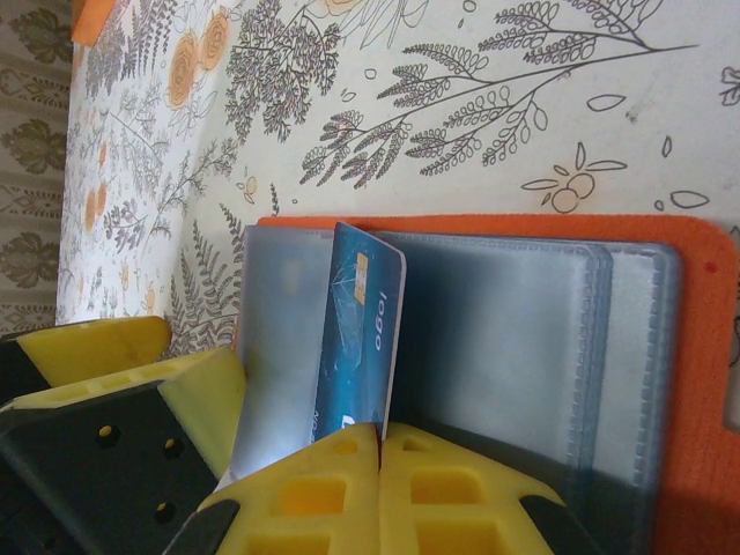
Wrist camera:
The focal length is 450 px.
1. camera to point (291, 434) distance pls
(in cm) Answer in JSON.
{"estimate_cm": 13.7}
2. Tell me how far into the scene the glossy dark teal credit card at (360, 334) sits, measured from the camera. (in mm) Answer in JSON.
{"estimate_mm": 99}
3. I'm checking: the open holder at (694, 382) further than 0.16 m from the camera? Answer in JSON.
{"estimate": false}
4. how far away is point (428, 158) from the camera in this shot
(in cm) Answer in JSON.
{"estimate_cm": 11.3}
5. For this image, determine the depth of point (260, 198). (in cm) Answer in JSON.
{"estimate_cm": 17.4}
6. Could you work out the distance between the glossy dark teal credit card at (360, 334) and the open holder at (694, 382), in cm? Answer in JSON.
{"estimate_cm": 6.0}
